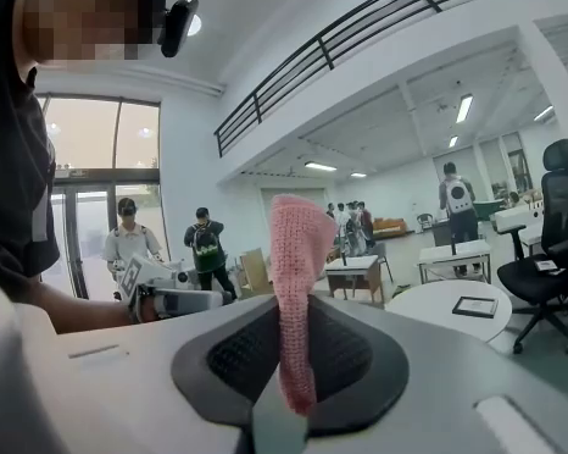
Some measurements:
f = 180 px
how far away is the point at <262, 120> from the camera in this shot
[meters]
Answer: 2.93
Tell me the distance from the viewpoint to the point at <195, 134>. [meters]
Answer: 3.73
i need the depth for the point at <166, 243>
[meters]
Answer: 3.41
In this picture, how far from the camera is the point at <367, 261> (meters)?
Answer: 2.19
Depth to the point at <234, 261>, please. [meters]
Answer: 4.21
